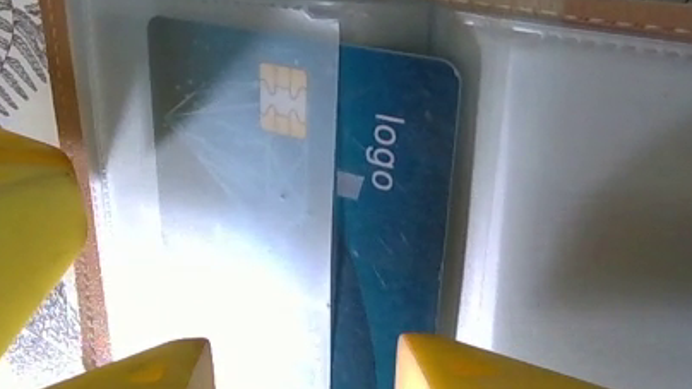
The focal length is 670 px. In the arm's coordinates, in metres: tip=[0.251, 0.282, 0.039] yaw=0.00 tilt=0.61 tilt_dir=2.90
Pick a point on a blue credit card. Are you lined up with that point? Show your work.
Blue credit card: pixel (394, 271)
Where the gripper would land if lowered vertically: (361, 313)
Offset right in the image ~ 0.006 m
Offset up in the image ~ 0.009 m
Image right, in the arm's axes = (cos(yaw), sin(yaw)) = (cos(0.00), sin(0.00)) = (1.000, 0.000)
Image up, in the arm's axes = (-sin(yaw), cos(yaw)) = (0.000, 1.000)
Move = offset right * image right + offset up * image up = 0.006 * (1.000, 0.000) + 0.009 * (0.000, 1.000) = (0.006, 0.009) m
Target = tip + move = (0.251, 0.282) + (0.006, 0.009) = (0.257, 0.291) m
Distance to move = sqrt(0.006**2 + 0.009**2) = 0.011 m
Lined up (within 0.02 m)? 0.011 < 0.02, so yes
